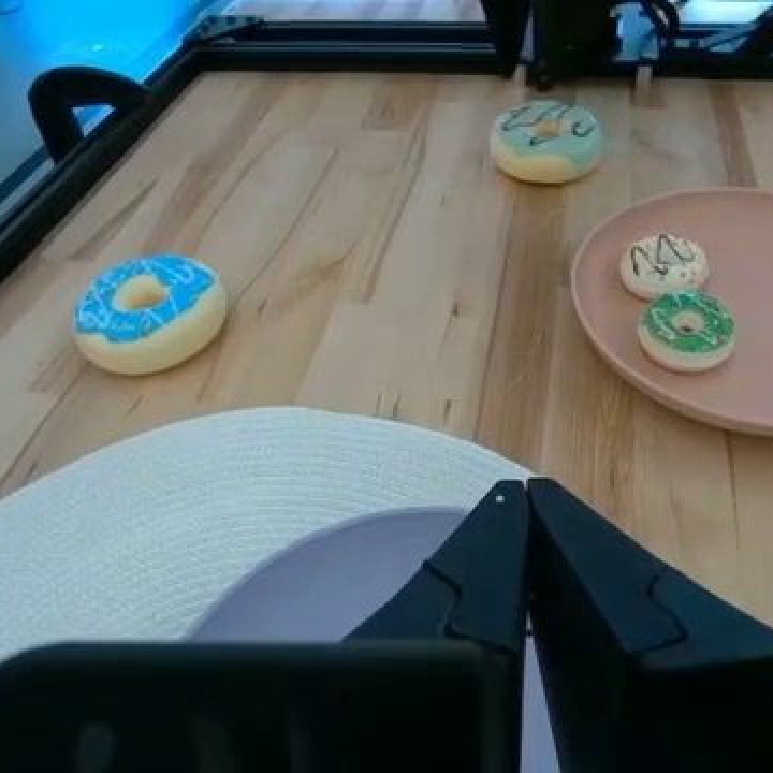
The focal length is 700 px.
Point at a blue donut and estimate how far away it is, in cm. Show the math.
Location: (125, 325)
Edges: (76, 328), (203, 264)
Span in the image = √((203 − 76)² + (328 − 264)²) = 142 px
Actual span ≈ 7.6 cm
Depth = focal length × actual span / span in the image = 700 × 7.6 / 142 = 37.5 cm
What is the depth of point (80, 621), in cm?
28.4
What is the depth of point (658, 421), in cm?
34.5
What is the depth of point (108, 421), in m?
0.362
